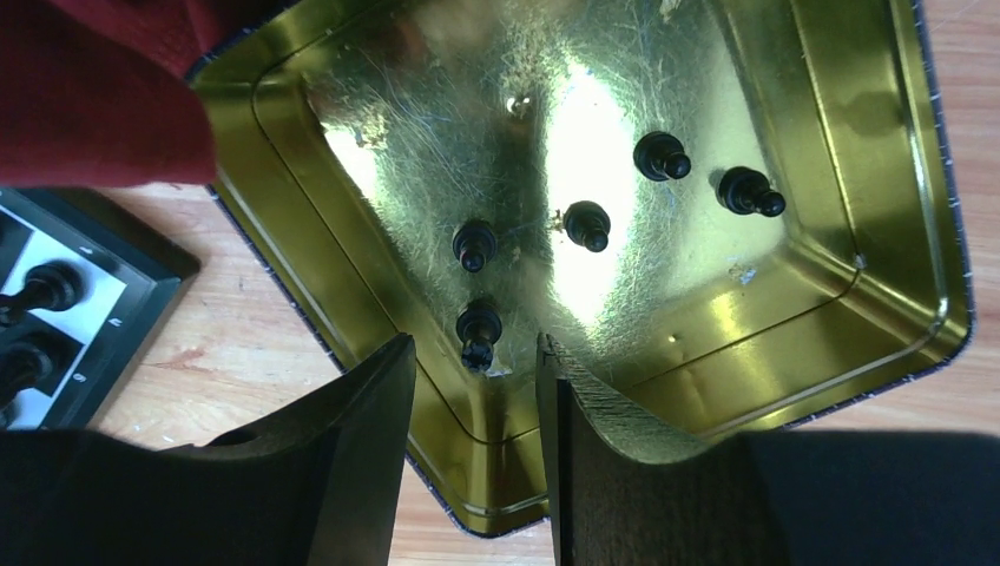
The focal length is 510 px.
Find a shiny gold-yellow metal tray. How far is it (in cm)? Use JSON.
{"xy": [897, 189], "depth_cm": 14.9}
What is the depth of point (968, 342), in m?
0.143
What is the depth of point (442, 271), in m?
0.192
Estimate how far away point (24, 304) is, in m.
0.168
